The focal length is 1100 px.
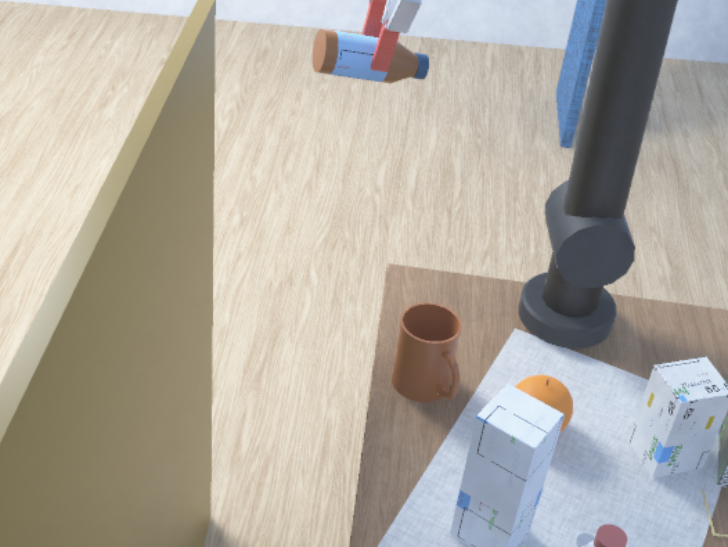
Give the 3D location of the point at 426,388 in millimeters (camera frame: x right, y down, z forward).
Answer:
(79, 144, 1371)

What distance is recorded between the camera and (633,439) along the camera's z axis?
134.9 centimetres

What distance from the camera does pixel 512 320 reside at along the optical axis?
153.0cm

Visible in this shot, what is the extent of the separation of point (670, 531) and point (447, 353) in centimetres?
33.3

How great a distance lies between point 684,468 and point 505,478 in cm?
31.9

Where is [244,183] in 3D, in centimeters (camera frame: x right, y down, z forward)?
(-30.9, -23.3, 287.3)

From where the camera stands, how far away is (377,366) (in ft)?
4.69

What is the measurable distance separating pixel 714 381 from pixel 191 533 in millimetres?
921

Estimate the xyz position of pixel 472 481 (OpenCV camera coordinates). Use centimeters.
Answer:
(11.5, 22.0, 115.6)

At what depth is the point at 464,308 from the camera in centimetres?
154.1

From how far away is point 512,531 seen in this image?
3.802ft

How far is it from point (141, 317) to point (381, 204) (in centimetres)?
169.3

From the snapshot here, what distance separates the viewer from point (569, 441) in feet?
4.44

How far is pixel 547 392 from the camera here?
1313 millimetres

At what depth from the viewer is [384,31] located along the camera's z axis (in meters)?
1.24

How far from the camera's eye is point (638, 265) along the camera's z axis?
275.9 centimetres
